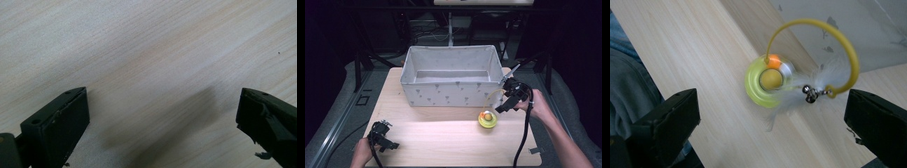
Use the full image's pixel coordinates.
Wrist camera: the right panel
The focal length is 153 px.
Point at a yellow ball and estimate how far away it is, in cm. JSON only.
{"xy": [771, 78], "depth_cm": 23.1}
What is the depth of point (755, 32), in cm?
30.2
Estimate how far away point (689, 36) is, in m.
0.314
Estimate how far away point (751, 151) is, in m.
0.286
